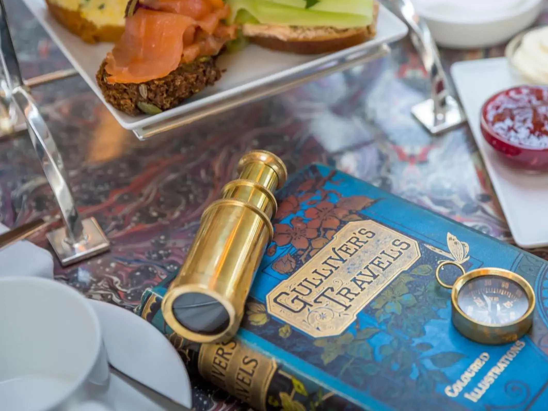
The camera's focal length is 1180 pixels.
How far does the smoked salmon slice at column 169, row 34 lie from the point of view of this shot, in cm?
58.2cm.
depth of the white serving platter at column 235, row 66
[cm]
62.4cm.
